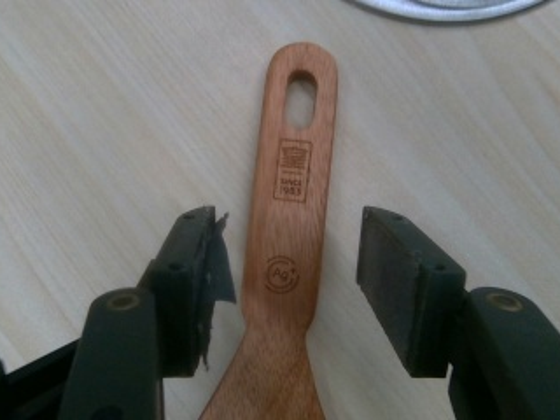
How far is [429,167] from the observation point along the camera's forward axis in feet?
0.453

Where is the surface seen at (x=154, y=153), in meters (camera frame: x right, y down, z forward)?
(-0.045, -0.020, 0.134)

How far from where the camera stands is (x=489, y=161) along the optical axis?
0.139 m

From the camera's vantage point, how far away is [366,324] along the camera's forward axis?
0.134 m

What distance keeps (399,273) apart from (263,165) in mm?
61

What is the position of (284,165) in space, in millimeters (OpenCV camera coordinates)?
(1, -15, 127)

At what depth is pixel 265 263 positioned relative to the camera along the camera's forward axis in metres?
0.123

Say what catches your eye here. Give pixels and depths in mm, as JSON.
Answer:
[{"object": "table", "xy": [39, 112], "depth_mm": 133}, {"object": "wooden spatula", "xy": [291, 217], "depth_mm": 125}]

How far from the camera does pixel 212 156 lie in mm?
135

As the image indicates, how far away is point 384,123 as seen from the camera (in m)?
0.138

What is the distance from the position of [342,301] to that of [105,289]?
0.083 metres

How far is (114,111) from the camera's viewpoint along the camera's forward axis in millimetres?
134

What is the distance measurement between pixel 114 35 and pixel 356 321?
0.442 ft

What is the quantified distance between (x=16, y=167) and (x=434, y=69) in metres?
0.155

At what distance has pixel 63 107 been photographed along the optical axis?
0.133 metres
